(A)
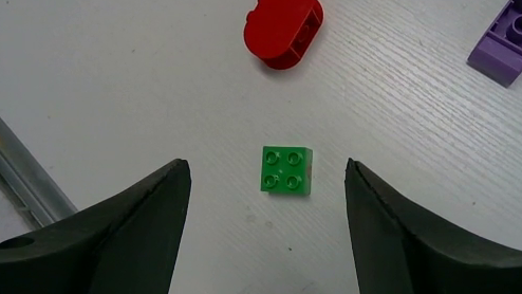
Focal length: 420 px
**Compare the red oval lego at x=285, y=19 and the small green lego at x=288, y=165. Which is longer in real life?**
The red oval lego

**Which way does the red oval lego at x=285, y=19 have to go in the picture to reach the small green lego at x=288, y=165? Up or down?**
Down

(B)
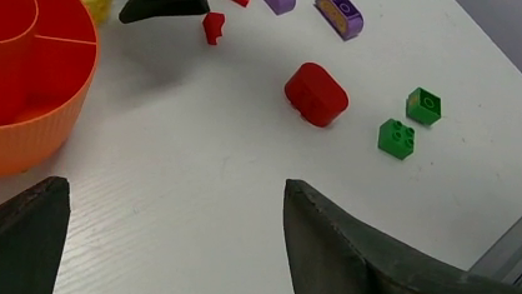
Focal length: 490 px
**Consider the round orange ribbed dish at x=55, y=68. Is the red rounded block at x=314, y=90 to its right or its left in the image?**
Right

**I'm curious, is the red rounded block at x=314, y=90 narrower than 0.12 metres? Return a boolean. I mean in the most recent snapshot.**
True

